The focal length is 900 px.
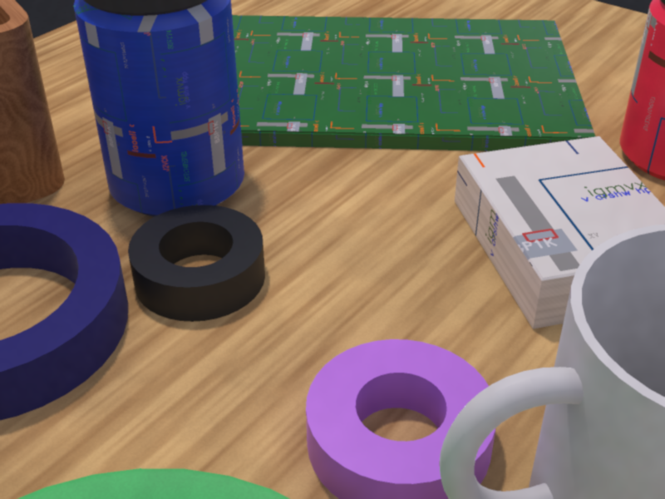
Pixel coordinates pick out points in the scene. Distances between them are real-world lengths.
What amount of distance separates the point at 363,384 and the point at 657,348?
0.10 m

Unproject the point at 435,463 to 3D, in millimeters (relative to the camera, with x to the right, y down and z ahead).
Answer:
(34, 70, 295)

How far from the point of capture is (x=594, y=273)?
0.879ft

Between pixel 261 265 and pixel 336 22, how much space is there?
257 mm

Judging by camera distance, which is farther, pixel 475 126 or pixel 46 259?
pixel 475 126

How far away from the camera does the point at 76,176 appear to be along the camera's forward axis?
46.4 centimetres

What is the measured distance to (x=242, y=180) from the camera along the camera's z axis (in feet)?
1.47

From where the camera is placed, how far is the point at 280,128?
1.584ft

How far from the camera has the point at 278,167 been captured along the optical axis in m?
0.47

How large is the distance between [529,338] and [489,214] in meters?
0.06

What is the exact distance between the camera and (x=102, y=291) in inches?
13.99

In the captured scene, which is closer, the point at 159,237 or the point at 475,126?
the point at 159,237

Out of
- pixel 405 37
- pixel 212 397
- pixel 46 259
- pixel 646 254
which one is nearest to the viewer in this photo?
pixel 646 254

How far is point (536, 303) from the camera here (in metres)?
0.36

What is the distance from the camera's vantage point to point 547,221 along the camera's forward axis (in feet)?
1.26

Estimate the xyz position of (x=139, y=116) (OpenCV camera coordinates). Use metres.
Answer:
(-0.085, -0.058, 0.394)

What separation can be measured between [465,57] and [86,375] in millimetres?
314
